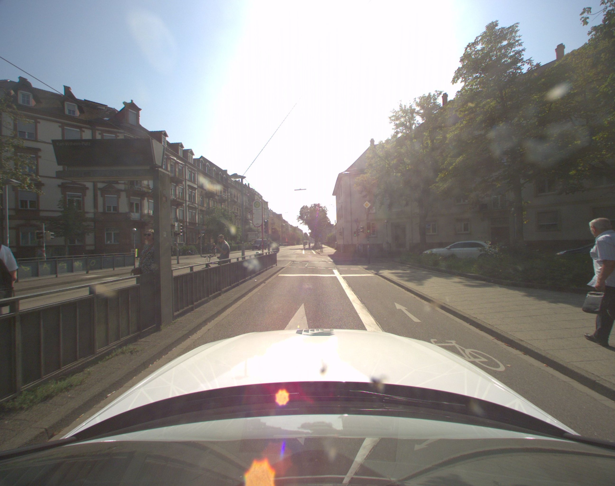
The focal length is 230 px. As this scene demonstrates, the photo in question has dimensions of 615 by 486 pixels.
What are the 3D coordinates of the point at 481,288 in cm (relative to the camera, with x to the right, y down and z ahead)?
(479, 132, 652)

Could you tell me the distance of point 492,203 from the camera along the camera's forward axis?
22.3 metres

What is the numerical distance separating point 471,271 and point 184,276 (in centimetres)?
939

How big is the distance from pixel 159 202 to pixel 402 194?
32.5 m

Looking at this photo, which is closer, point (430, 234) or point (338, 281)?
point (338, 281)

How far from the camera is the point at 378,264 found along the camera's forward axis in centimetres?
1638

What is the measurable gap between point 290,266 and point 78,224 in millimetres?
23381

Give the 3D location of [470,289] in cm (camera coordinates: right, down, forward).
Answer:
(450, 134, 654)

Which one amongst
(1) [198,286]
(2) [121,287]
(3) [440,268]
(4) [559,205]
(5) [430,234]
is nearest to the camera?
(1) [198,286]

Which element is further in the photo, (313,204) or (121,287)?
(313,204)

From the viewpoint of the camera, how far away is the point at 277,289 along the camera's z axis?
7823 millimetres

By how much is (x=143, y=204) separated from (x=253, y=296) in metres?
31.1

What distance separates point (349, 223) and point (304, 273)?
1957 centimetres

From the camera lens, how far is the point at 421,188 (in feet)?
73.4

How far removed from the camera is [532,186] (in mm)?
20310

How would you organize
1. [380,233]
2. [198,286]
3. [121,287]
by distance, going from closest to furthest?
[198,286], [121,287], [380,233]

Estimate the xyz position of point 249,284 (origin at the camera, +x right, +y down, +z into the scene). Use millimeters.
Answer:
(-2216, 1496, 8197)

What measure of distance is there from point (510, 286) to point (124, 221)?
35.5 meters

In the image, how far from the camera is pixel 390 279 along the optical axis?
30.3ft

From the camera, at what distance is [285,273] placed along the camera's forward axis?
467 inches

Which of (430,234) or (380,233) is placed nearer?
(430,234)

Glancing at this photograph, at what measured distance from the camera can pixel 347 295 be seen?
674cm

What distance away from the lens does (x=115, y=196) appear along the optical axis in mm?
27615
